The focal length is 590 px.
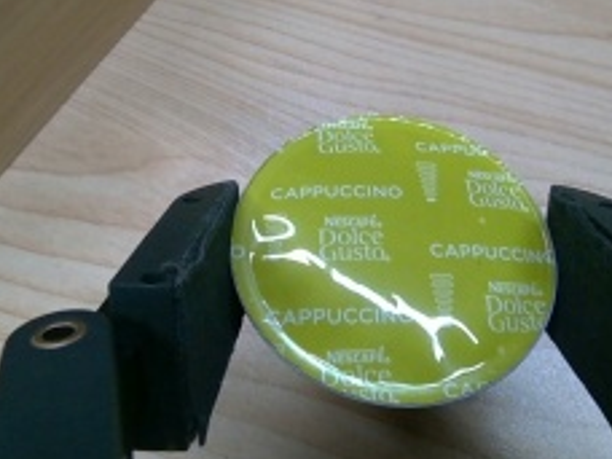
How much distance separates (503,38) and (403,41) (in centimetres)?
3.1

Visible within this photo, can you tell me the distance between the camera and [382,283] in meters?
0.08

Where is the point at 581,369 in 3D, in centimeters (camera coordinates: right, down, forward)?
(4.0, 2.0, 8.4)

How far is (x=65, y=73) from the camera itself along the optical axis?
0.18m

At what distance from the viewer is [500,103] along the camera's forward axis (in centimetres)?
16.6

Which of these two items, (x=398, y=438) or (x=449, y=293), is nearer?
(x=449, y=293)

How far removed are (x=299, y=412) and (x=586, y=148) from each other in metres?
0.10

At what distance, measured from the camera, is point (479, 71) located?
0.17 m

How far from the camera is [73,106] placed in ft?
0.59

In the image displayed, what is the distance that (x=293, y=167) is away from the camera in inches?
3.46

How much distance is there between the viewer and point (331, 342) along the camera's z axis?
0.248ft

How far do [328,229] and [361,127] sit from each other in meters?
0.02

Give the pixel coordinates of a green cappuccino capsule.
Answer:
(395, 256)

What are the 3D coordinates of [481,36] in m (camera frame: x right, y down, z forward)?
(0.056, -0.061, 0.178)

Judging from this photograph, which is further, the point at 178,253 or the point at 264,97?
the point at 264,97

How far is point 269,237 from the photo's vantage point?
8.3 centimetres

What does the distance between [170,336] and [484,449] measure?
0.09 m

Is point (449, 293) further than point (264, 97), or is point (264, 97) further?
point (264, 97)
